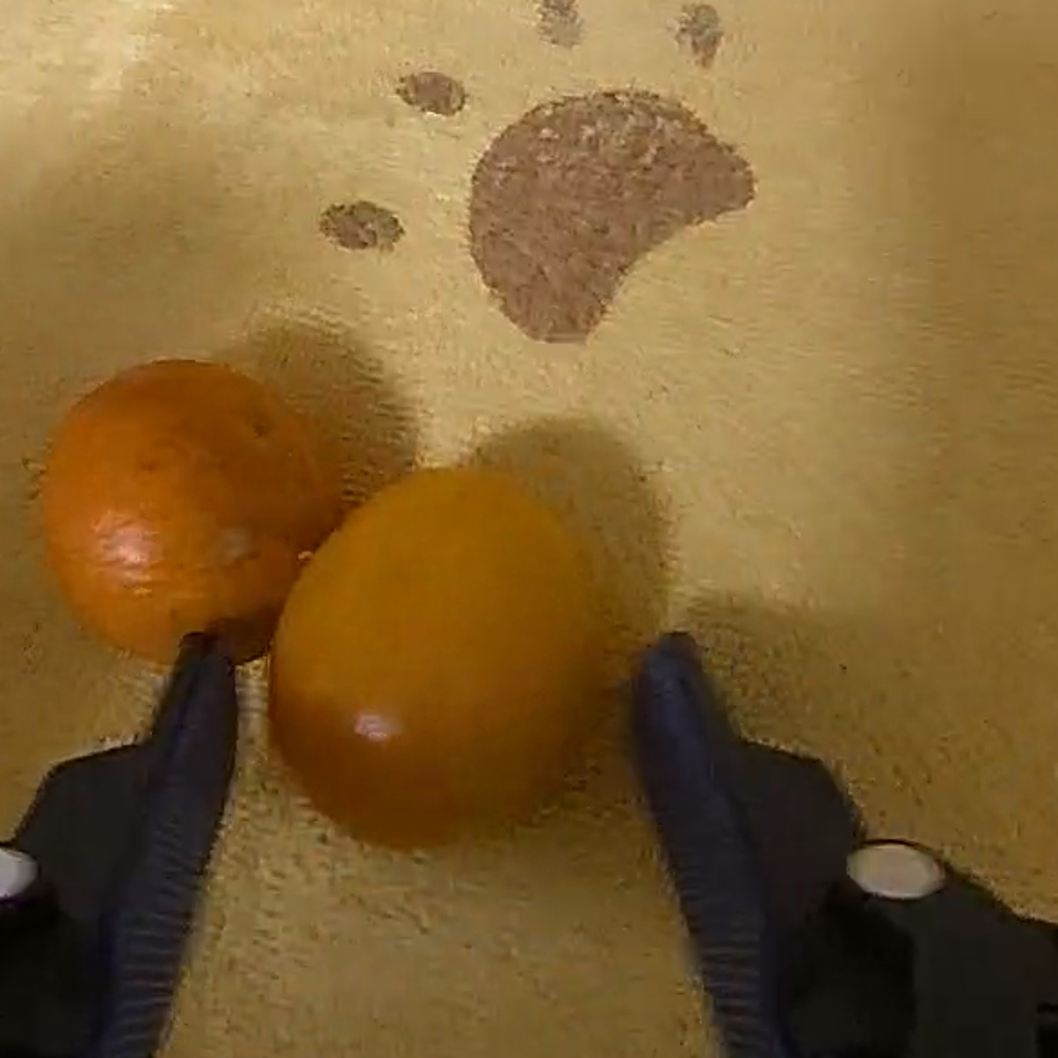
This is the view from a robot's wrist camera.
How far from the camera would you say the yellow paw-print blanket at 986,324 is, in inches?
Somewhere near 5.2 inches.

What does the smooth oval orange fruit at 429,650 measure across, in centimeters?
Roughly 3.6 centimeters.

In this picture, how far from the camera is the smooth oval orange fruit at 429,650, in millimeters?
Approximately 107 millimeters.

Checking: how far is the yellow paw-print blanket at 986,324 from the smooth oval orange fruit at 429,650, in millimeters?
83 millimeters or so.

